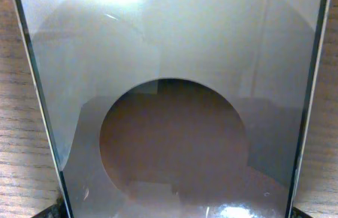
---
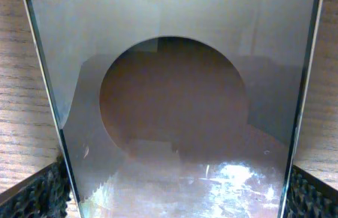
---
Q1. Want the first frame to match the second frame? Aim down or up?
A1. down

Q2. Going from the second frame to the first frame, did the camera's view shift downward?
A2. no

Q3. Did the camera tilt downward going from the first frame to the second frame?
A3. yes

